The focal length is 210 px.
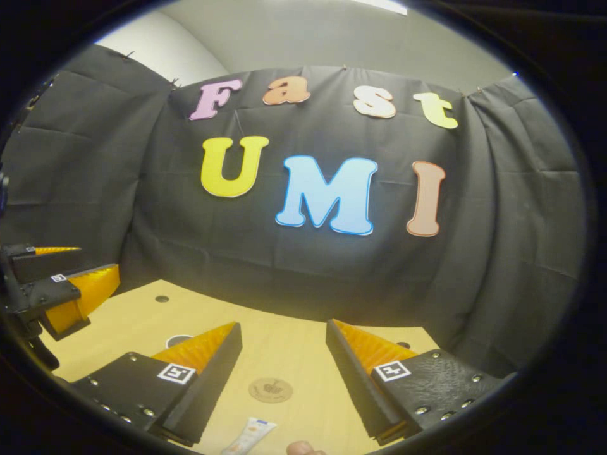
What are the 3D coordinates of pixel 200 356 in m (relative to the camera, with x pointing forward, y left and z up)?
(0.079, 0.055, -0.080)

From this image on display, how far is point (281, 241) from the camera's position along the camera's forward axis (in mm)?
747

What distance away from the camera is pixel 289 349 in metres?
0.460

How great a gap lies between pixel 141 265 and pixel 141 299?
1.281 feet

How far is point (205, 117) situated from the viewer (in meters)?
0.769

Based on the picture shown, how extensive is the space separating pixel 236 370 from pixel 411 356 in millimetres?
427

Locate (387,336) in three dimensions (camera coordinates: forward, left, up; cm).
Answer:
(55.5, -29.5, -41.3)

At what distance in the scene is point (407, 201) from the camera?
2.127ft

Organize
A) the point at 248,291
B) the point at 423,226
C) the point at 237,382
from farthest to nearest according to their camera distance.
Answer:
the point at 248,291 → the point at 423,226 → the point at 237,382

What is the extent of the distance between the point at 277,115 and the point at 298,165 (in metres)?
0.307

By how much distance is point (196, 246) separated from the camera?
77.5 centimetres

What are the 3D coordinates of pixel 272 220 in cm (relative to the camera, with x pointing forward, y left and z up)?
(75.7, 11.7, 2.9)

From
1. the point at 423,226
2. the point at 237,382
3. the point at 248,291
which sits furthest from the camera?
the point at 248,291

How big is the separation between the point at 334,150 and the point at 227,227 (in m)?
0.542

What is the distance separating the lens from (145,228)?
772mm

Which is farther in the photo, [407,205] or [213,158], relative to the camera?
[213,158]

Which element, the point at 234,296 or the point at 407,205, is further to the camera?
the point at 234,296

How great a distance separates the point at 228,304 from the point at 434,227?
32.02 inches

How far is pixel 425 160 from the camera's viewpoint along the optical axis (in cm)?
64.9

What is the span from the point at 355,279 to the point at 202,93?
127.9 centimetres

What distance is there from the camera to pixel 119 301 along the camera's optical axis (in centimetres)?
41.4

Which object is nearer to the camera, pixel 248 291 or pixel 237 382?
pixel 237 382

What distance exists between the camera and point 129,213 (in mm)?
730
